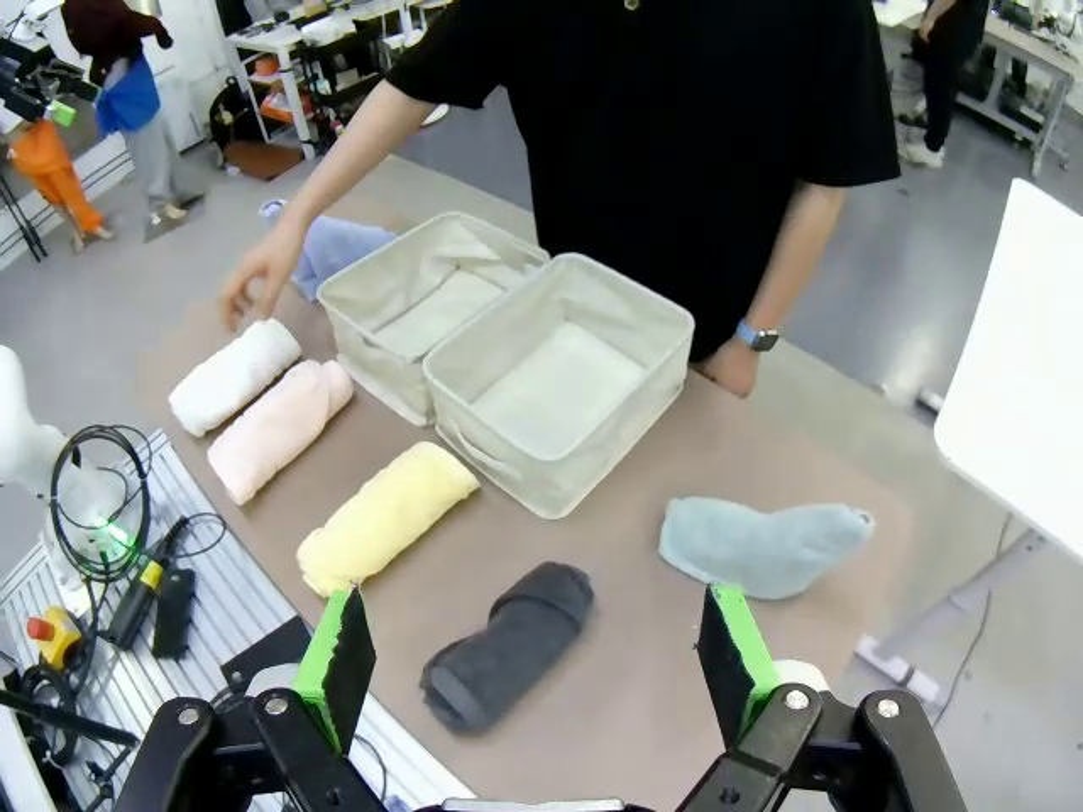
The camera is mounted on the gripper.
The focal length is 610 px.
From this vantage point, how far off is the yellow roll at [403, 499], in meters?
0.678
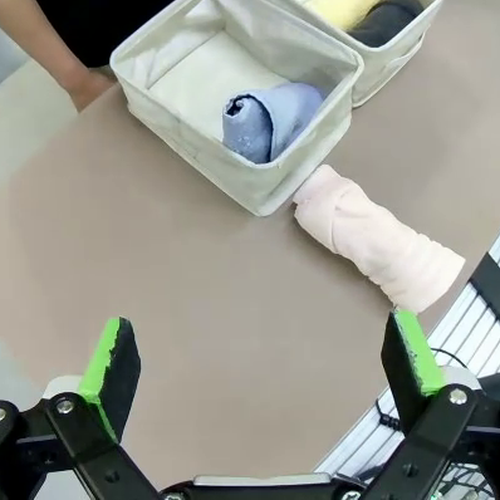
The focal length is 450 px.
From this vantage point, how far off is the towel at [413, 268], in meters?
0.515
